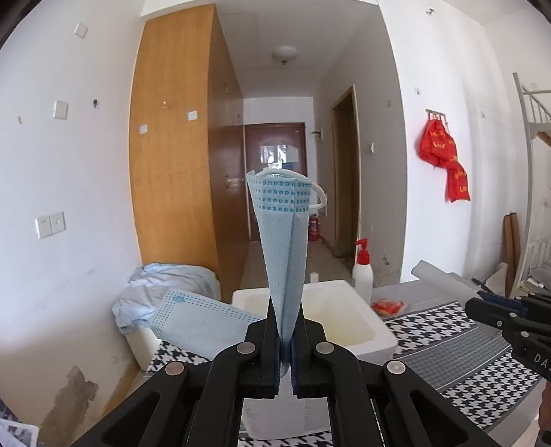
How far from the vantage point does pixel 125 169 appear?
1.281 meters

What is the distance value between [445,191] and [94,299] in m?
2.321

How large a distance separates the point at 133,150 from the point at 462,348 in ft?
6.093

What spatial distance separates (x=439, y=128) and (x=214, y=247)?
1.737 meters

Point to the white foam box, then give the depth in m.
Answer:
(361, 330), 0.248 m

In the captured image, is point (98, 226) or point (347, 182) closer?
point (98, 226)

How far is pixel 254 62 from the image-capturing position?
2322mm

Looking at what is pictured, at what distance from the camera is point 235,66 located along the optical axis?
2360 mm

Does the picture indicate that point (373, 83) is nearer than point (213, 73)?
No

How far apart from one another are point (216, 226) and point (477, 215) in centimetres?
210.5

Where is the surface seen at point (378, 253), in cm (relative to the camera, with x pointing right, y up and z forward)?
(87.5, -24.2, 180.5)

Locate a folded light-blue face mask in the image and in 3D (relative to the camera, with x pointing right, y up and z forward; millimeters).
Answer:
(282, 244), at (2, -7, 78)

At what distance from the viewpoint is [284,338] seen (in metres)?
0.084

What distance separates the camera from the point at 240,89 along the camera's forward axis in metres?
3.139

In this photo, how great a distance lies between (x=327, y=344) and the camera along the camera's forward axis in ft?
0.250

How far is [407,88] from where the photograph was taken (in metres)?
1.198

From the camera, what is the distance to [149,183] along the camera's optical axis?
1.364 meters

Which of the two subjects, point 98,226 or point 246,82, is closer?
point 98,226

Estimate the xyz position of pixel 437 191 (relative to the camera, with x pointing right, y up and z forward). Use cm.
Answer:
(114.2, 25.6, 133.8)
